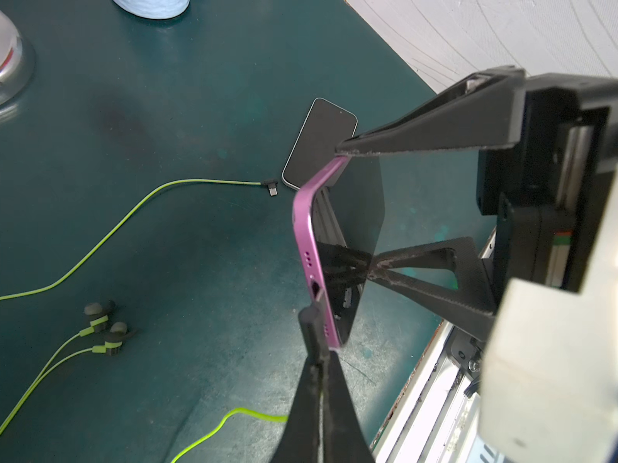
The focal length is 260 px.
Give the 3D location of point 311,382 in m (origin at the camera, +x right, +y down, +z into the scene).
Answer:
(0.001, 0.043, 0.080)

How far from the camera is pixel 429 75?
51.6 centimetres

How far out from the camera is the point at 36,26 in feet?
1.026

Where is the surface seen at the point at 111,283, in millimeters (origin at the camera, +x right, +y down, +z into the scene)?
(-188, 45, 255)

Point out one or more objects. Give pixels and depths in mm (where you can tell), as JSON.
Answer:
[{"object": "pale green cable", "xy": [131, 212]}, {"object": "flat phone", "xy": [320, 142], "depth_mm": 365}, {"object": "port", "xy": [315, 288]}, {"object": "mat", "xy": [192, 100], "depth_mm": 335}]

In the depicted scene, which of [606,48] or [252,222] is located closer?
[252,222]

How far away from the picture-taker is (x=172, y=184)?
0.976ft

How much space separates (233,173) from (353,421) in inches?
11.65

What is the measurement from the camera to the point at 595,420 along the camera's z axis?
4.7 cm

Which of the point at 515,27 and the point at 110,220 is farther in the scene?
the point at 515,27

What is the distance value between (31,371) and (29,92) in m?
0.267

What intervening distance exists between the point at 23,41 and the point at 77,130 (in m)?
0.108

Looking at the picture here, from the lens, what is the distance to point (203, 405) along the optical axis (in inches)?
9.63

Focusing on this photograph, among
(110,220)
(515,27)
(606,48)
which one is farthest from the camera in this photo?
(515,27)

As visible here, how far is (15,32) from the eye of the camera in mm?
281

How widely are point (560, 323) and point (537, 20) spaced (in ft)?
1.713

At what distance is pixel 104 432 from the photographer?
0.733 ft

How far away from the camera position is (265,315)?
28.1 cm
